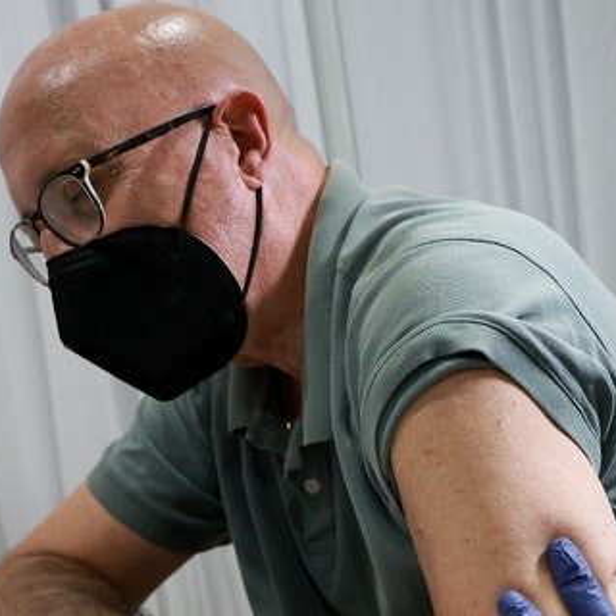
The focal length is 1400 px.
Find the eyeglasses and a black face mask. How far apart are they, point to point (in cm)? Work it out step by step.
Eyeglasses: pixel (79, 201), depth ≈ 87.4 cm
Black face mask: pixel (151, 307), depth ≈ 88.1 cm
Gap in the image plane ≈ 7.9 cm
Depth gap = 88.1 − 87.4 = 0.7 cm
Straight-line distance = √(gap in the image plane² + depth gap²) = √(7.9² + 0.7²) = 7.9 cm
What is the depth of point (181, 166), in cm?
86.0
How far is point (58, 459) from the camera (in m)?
1.285
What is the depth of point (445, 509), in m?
0.682
